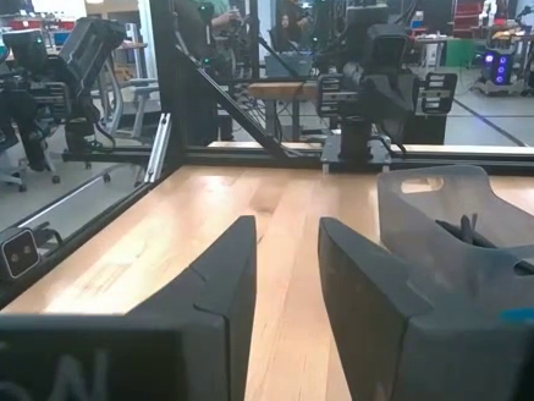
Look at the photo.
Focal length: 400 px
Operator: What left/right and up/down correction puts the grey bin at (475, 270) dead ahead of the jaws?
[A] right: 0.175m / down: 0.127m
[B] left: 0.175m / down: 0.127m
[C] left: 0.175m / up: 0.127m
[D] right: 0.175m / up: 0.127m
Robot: [A] right: 0.175m / down: 0.127m
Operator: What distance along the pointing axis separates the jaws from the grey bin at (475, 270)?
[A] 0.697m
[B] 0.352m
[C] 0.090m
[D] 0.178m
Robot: [D] 0.178m
